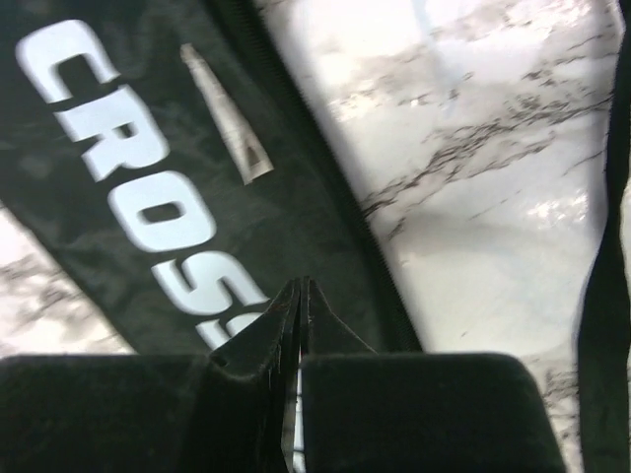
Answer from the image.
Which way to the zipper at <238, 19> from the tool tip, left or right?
left
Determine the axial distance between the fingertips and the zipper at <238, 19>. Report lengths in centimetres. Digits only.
9.2
